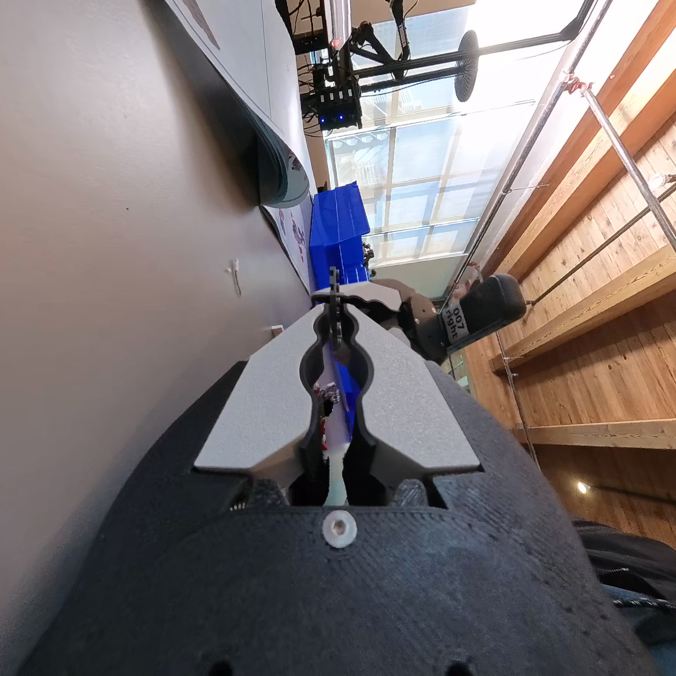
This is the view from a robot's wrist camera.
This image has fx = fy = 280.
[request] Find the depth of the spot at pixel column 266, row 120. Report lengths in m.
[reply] It's about 0.161m away.
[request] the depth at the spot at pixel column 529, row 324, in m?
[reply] 4.306m.
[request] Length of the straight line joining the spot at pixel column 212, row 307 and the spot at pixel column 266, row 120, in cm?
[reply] Roughly 11.6cm in a straight line.
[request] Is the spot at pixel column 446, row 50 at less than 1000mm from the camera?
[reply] no
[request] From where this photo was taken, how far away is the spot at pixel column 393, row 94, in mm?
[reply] I'd estimate 2527mm.
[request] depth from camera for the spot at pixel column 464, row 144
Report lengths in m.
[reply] Around 3.010m.
